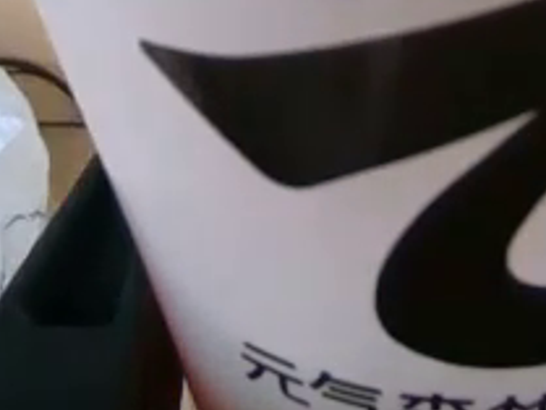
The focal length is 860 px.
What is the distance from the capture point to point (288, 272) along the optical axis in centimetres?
6.5

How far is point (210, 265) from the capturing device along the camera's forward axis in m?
0.070

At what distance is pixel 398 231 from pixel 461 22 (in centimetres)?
1.7

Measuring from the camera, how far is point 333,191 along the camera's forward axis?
0.057 m

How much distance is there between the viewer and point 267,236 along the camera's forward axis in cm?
6.3

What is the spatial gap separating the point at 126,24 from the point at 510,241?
0.029 meters

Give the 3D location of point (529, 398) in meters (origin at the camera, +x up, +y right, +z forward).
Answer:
(-0.016, 0.021, 0.070)

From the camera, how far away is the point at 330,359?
7.0cm

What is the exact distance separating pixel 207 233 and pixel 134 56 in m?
0.016

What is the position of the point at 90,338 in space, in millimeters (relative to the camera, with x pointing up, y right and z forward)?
(-12, -17, 83)

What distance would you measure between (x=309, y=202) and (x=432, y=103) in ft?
0.041

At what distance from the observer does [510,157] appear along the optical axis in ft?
0.173

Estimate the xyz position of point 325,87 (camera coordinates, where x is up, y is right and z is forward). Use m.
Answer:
(0.007, 0.003, 0.052)

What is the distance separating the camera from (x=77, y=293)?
3.59 inches

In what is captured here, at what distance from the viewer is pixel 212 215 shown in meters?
0.064

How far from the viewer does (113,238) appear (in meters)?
0.097
